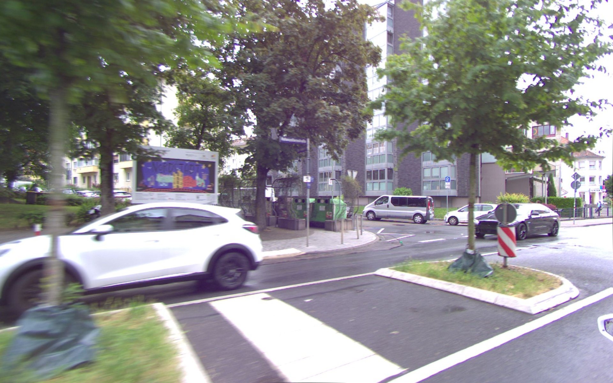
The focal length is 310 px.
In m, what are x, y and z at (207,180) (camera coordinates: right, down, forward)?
(-3.98, -0.49, 12.33)

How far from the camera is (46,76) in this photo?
2.54 m

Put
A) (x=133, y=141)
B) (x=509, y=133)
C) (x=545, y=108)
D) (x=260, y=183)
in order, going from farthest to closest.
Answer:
(x=260, y=183), (x=133, y=141), (x=509, y=133), (x=545, y=108)

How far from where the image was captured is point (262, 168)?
15.0 m

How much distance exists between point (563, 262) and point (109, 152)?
1294cm

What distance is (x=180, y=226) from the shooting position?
5.31 m

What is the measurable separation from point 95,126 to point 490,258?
1093cm

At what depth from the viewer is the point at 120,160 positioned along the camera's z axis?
5044cm

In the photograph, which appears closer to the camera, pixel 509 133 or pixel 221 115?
pixel 509 133

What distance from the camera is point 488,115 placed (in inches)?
212

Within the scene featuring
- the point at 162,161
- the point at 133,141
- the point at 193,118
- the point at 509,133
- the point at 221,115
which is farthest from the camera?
the point at 193,118

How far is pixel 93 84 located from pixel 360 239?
10.1m

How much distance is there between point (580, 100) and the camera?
477 cm

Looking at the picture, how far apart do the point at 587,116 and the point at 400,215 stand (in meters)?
18.3

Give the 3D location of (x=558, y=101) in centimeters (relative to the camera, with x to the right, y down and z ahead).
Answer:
(371, -131, 467)

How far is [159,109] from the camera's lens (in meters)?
9.53

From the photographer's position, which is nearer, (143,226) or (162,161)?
(143,226)

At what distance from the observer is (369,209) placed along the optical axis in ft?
79.3

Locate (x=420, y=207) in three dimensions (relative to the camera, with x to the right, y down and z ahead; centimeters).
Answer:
(791, 96, 2230)

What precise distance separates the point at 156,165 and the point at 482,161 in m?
29.5

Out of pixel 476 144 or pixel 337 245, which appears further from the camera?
pixel 337 245

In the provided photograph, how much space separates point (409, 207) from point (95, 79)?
22.1 meters

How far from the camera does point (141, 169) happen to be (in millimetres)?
11153
